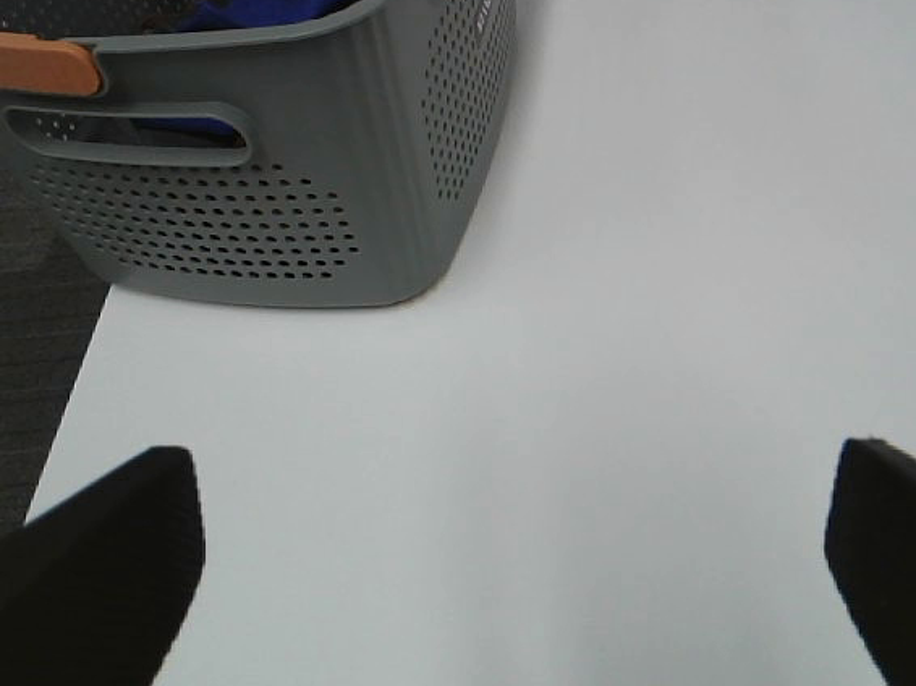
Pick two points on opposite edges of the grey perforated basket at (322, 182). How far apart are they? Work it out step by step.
Actual span ≈ 28.6 cm
Edge pixels: (55, 219), (507, 98)
Span in the image = √((507 − 55)² + (219 − 98)²) = 468 px
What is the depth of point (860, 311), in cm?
43.8
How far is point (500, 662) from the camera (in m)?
0.337
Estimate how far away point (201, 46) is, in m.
0.315
